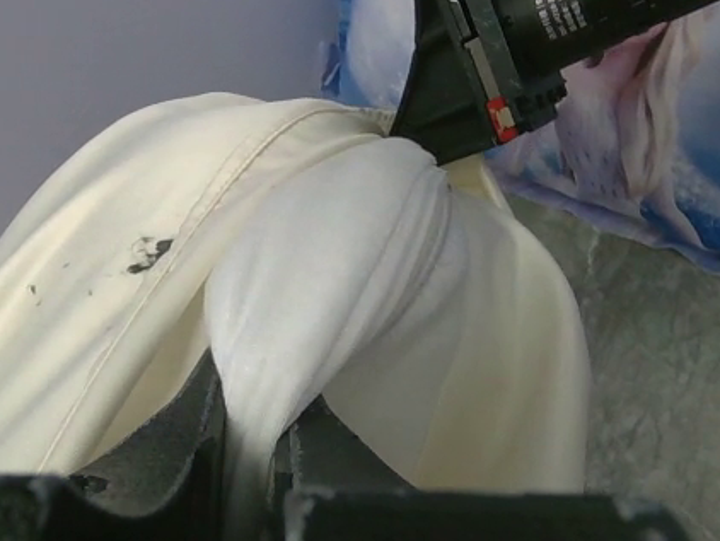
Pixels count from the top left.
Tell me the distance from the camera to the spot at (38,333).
175 millimeters
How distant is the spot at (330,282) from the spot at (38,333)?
90 millimeters
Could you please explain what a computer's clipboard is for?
It temporarily holds copied or cut data so that it can be pasted somewhere else.
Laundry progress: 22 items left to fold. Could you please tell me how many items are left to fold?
22 items
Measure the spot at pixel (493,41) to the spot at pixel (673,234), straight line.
360 millimeters
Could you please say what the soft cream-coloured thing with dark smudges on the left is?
A piece of fabric
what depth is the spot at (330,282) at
139 millimeters
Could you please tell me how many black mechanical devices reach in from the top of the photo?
Just one
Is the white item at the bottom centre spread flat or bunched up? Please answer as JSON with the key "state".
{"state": "bunched up"}
